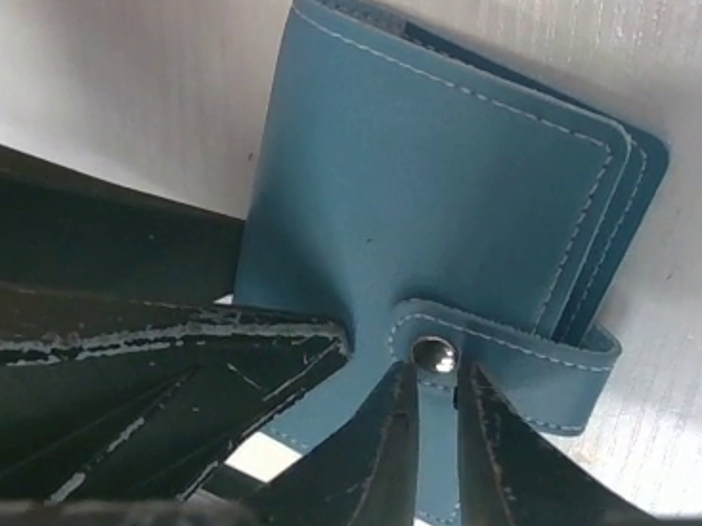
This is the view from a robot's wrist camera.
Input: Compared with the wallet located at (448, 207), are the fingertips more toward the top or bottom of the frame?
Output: bottom
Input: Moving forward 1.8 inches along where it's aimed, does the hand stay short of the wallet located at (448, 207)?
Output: no
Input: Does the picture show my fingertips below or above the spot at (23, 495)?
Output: above
